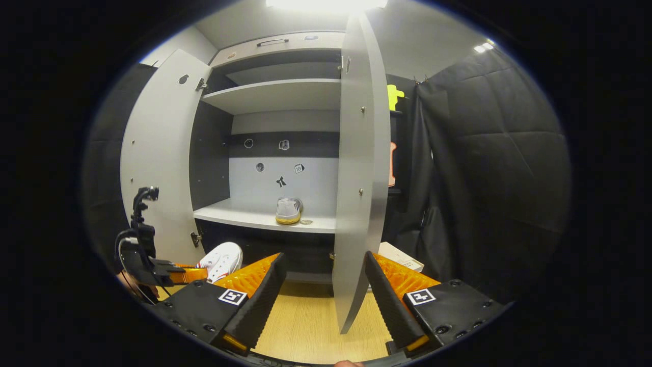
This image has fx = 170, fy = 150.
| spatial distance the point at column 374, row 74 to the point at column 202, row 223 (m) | 0.637 |
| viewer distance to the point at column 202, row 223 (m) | 0.436 |
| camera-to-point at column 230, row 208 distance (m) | 0.509 |
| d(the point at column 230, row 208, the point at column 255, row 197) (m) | 0.165 |
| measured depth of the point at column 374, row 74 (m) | 0.109 |
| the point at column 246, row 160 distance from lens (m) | 0.642 |
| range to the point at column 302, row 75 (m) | 0.519 |
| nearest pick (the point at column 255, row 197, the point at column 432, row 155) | point at column 255, row 197 |
